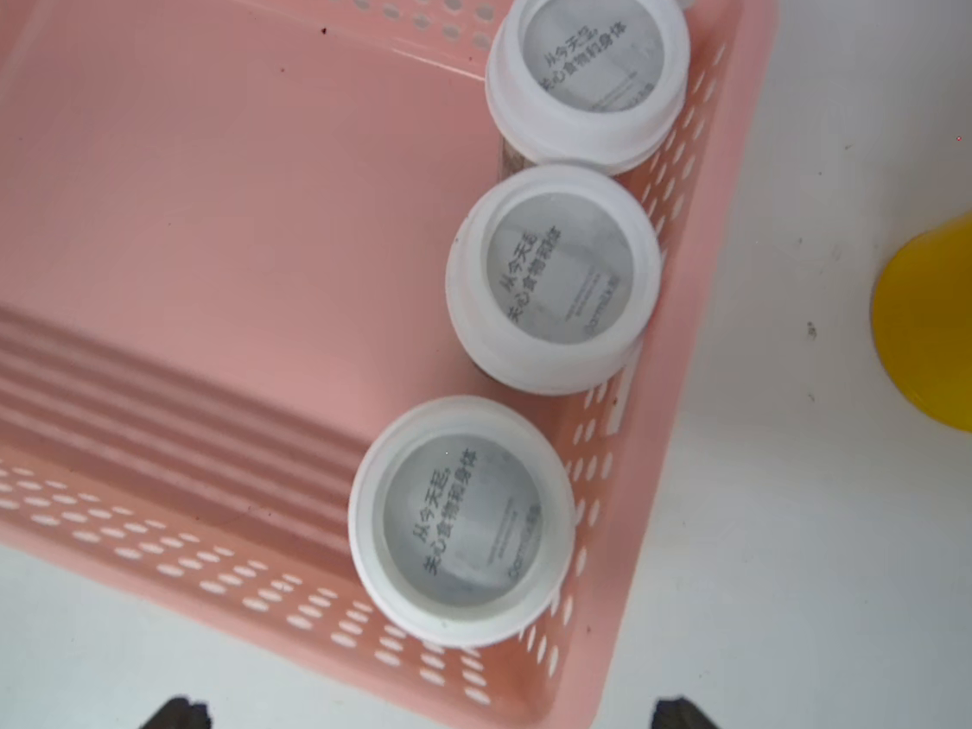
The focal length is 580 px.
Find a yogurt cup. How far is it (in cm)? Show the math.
Location: (461, 495)
Edges: (348, 522), (573, 522)
Apparent span = 573 − 348 = 225 px
Actual span ≈ 6.8 cm
Depth = focal length × actual span ÷ apparent span = 580 × 6.8 ÷ 225 = 17.5 cm
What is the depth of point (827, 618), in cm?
24.6
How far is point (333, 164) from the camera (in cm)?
28.1
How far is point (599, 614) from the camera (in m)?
0.167
